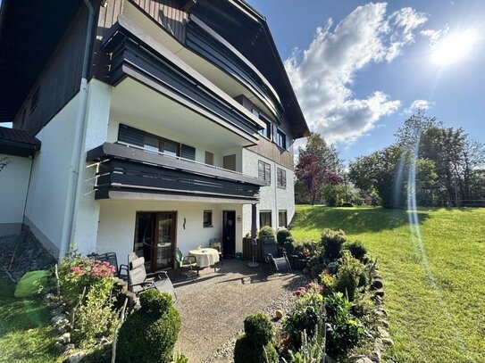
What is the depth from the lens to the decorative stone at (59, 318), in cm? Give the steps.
Edges: (50, 322), (65, 315)
Physical size across the view ~ 29.8 cm
Size in pixels = sqrt((65 - 50)**2 + (322 - 315)**2) = 17 px
Focal length ~ 210 px
Distance = focal length * physical size / size in pixels = 210 * 29.8 / 17 = 368.1 cm
